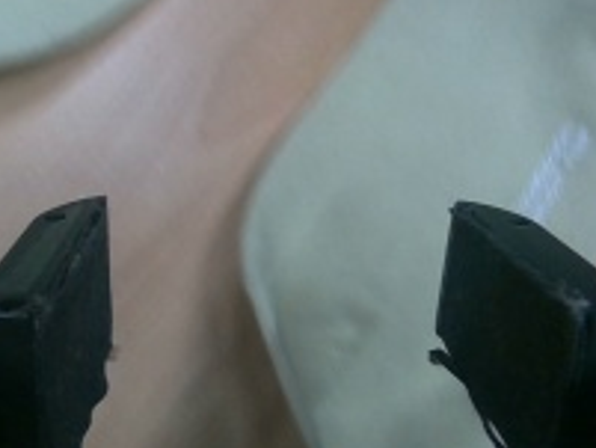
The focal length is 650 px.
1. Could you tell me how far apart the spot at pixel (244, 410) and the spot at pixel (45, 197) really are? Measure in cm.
As the crow flies, the spot at pixel (244, 410) to the spot at pixel (45, 197) is 6.4 cm.
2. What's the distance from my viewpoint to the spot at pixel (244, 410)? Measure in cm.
Measured from the camera, the spot at pixel (244, 410) is 13.4 cm away.
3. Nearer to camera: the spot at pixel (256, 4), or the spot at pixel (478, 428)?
Of the two, the spot at pixel (256, 4) and the spot at pixel (478, 428), the one nearest the camera is the spot at pixel (478, 428).
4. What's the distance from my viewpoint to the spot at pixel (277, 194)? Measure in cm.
In camera coordinates, the spot at pixel (277, 194) has a depth of 15.0 cm.
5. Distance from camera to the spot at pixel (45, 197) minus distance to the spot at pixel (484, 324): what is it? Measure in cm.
The depth offset of the spot at pixel (45, 197) relative to the spot at pixel (484, 324) is 4.5 cm.
